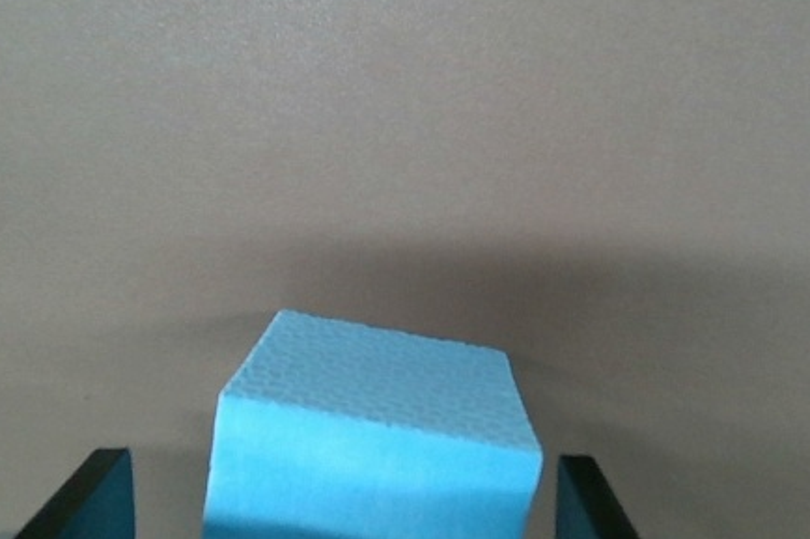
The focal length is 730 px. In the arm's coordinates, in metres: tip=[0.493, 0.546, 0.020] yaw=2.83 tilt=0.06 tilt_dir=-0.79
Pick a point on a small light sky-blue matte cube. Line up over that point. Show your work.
Small light sky-blue matte cube: at (366, 493)
Spot straight below the gripper: (350, 468)
Offset right in the image ≈ 0.006 m
Offset up in the image ≈ 0.010 m (as if seen from straight overhead; perspective puts the point's pixel below the landing spot)
Image right, in the arm's axes = (cos(yaw), sin(yaw)) = (cos(2.83), sin(2.83)) = (-0.952, 0.307)
Image up, in the arm's axes = (-sin(yaw), cos(yaw)) = (-0.307, -0.952)
Move = offset right × image right + offset up × image up = 0.006 × (-0.952, 0.307) + 0.010 × (-0.307, -0.952) = (-0.009, -0.008) m
Goal = tip + move = (0.493, 0.546) + (-0.009, -0.008) = (0.484, 0.538) m
Length of the move = √((-0.009)² + (-0.008)²) = 0.012 m
Lined up to begin with (within 0.02 m)? 0.012 < 0.02, so yes
